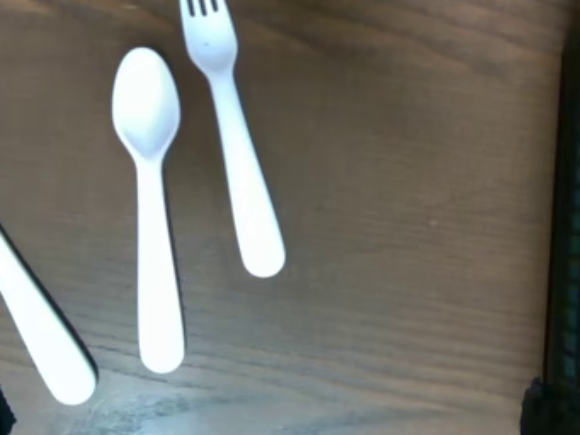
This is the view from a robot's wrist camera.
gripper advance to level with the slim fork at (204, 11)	22.8 cm.
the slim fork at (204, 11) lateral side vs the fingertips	Left.
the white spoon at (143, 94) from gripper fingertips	21.0 cm.
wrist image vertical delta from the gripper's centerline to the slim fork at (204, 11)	4.3 cm up.
